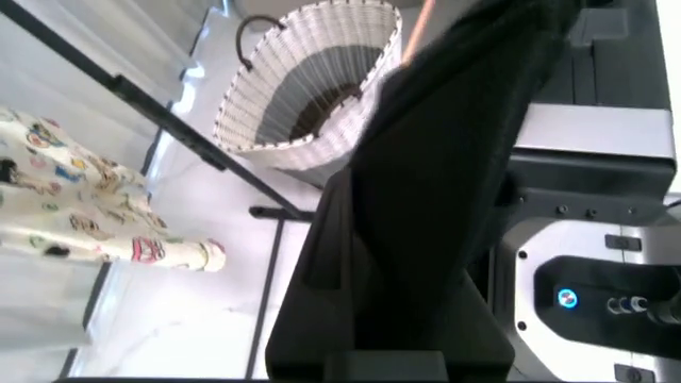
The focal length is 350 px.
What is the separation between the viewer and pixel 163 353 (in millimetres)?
1161

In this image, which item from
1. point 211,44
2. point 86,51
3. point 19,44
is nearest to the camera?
point 19,44

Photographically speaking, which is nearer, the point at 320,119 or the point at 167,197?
the point at 320,119

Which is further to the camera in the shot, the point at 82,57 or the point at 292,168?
the point at 292,168

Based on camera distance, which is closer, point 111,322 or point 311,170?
point 311,170

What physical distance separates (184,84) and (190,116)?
188 mm

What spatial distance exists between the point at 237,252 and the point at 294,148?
0.623m

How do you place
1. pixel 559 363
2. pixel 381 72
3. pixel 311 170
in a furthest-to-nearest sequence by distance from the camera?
pixel 311 170 → pixel 381 72 → pixel 559 363

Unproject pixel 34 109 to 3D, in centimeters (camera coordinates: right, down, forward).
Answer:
(-94.2, -26.4, 105.7)

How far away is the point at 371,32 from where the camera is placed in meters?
0.912

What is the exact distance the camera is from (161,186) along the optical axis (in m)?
1.421

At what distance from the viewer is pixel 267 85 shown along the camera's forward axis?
37.80 inches

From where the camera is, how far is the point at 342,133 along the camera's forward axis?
2.592ft

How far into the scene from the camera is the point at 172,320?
1.196 metres

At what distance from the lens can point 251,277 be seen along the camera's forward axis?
3.868 feet

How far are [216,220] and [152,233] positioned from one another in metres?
0.808

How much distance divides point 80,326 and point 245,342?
656 millimetres

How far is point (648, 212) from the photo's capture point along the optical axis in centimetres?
32.7

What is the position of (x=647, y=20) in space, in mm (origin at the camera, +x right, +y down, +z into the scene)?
(354, -200, 395)

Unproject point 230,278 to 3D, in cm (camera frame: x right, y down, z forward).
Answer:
(-37.6, 29.2, 119.9)

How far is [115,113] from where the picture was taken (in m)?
1.317

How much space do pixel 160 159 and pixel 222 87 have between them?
0.415 meters

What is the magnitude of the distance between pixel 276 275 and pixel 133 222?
0.688m
